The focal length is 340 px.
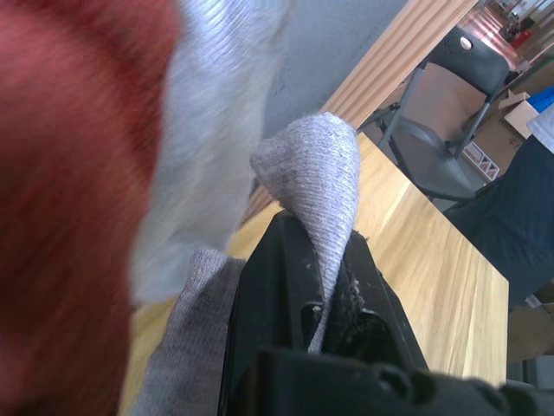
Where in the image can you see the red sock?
(69, 174)

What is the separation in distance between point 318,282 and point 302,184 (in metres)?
0.024

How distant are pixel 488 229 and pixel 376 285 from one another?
0.837m

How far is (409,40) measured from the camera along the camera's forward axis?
29.2 cm

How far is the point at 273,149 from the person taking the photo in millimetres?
85

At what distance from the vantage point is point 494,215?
0.758 m

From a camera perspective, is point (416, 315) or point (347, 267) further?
point (416, 315)

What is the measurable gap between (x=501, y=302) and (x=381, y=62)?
0.968 ft

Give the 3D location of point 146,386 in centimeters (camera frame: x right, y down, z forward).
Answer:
(-3.1, 4.3, 8.3)

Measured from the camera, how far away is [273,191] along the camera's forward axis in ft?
0.279

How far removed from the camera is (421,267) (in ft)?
1.137

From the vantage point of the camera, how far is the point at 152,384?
0.082m

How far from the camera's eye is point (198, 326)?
8.3cm

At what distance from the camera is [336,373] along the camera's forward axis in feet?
0.152

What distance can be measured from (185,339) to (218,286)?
0.015 meters

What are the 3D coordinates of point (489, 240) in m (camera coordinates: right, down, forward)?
(0.479, 0.071, 0.759)

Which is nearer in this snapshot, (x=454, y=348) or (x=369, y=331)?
(x=369, y=331)

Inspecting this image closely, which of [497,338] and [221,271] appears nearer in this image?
[221,271]
